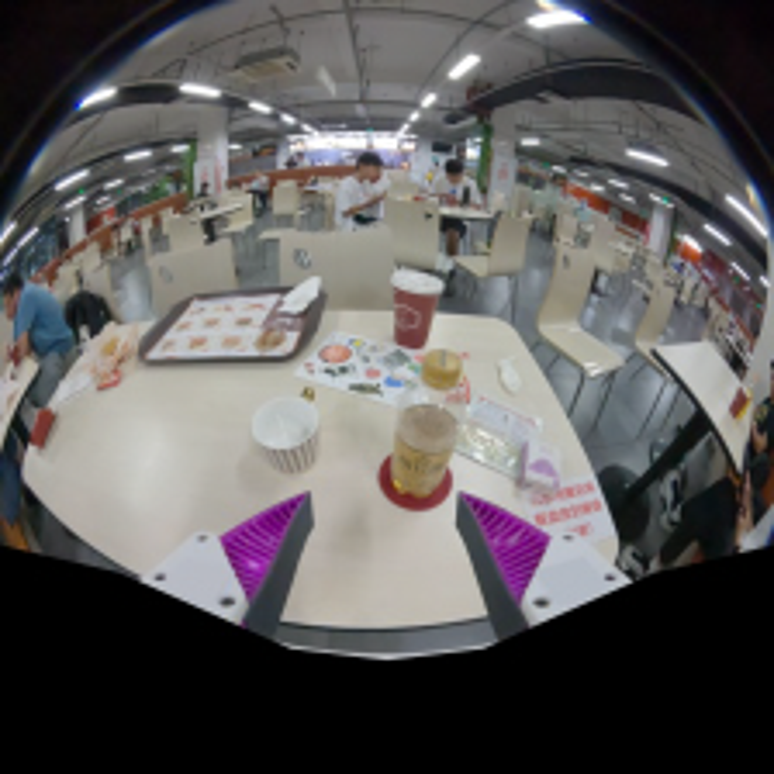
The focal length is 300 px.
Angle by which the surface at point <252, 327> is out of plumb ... 89°
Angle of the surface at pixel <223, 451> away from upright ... 90°
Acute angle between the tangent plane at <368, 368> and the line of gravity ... 89°
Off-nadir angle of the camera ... 48°
